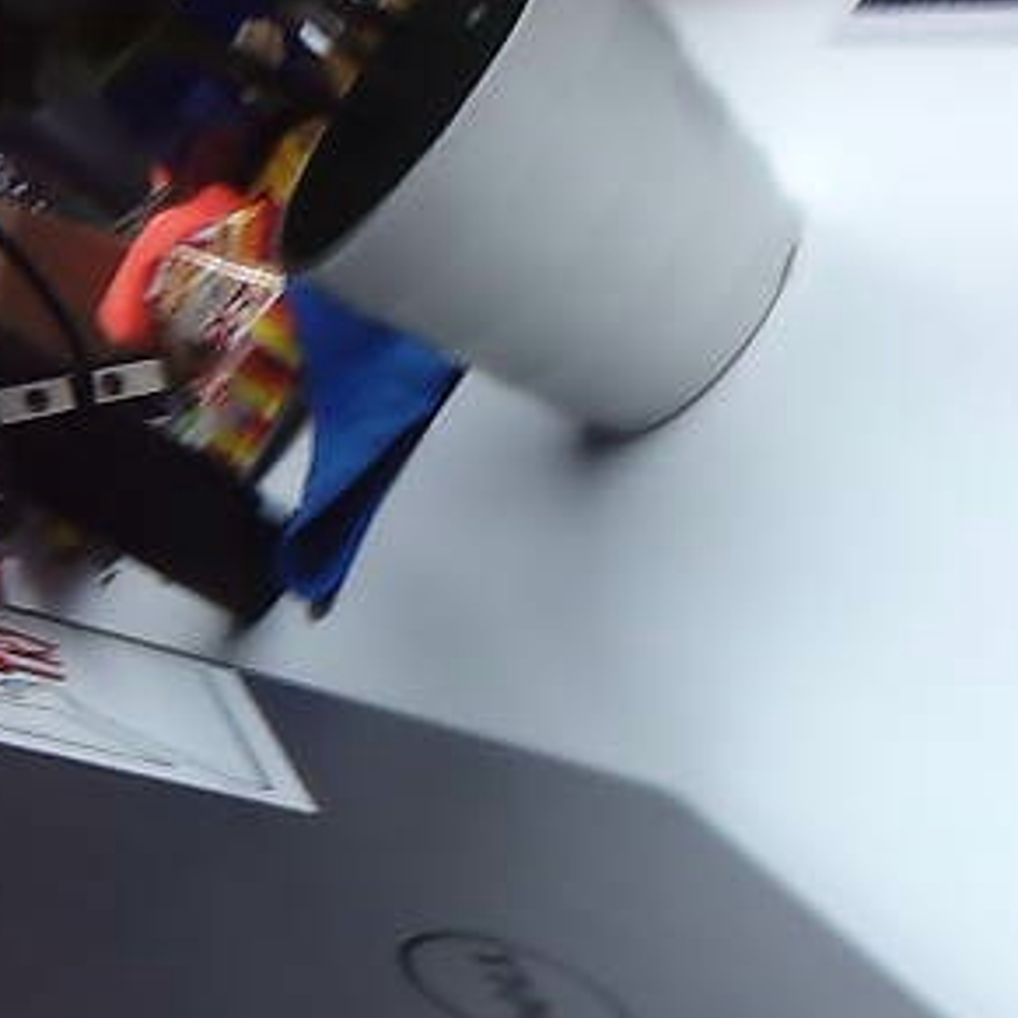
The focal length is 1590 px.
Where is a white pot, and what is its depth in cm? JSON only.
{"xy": [575, 229], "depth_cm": 50.8}
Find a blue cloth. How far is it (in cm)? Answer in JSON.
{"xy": [383, 379], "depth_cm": 81.2}
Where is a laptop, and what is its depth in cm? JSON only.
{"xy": [141, 1005], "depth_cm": 19.2}
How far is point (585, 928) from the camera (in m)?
0.291
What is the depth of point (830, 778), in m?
0.411
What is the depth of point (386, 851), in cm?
28.6
